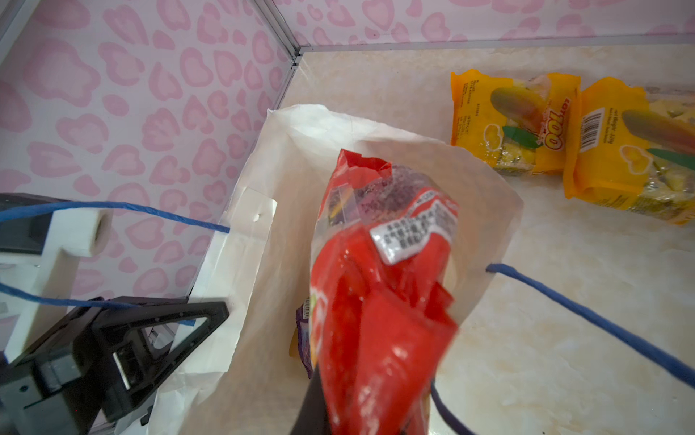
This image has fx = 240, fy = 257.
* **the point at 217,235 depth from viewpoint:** 0.206 metres
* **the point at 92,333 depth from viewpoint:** 0.153 metres
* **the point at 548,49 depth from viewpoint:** 0.408 metres
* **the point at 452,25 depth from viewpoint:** 0.479 metres
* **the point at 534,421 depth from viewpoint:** 0.296 metres
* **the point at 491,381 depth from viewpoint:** 0.322 metres
